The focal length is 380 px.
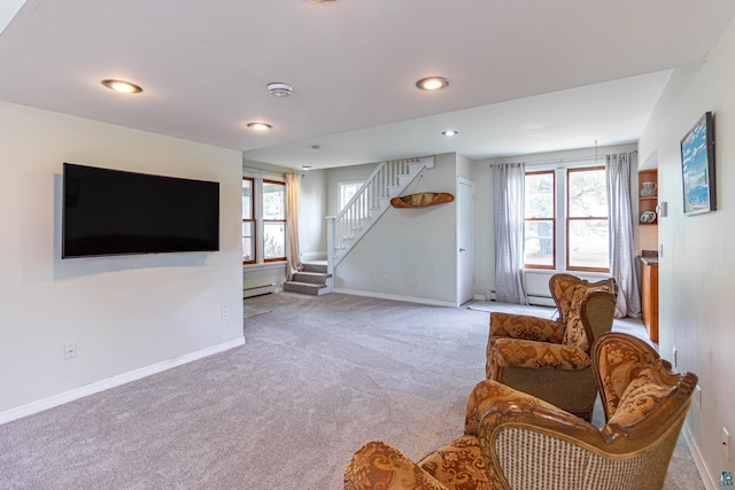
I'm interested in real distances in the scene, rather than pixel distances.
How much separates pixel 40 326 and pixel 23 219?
0.76 metres

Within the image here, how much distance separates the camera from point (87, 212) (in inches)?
109

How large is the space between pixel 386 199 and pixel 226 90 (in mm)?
4489

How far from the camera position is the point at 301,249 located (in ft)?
26.5

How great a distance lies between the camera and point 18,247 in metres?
2.60

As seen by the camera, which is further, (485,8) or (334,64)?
(334,64)

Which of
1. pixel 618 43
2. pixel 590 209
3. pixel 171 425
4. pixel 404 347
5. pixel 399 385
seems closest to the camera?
pixel 618 43

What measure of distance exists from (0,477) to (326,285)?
5.38 metres

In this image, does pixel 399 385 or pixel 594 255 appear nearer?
pixel 399 385

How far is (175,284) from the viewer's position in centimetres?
354

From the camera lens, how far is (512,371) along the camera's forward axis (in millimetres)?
2242

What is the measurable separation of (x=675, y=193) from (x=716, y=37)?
3.73 feet

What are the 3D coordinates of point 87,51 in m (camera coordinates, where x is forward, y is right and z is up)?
(1.80, -1.33, 0.92)

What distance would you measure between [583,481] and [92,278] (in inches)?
133

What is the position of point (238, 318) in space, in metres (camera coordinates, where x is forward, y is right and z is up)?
(4.16, -1.42, -0.81)

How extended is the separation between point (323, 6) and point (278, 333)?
12.4ft

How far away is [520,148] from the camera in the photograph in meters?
5.50

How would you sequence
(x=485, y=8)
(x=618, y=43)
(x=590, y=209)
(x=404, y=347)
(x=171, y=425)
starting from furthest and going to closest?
(x=590, y=209) > (x=404, y=347) > (x=171, y=425) > (x=618, y=43) > (x=485, y=8)

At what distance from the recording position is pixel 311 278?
732 centimetres

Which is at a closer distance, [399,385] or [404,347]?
[399,385]

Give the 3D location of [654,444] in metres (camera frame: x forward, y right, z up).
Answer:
(0.87, 0.65, -0.46)

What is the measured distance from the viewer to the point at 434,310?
577 cm

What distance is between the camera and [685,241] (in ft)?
7.63
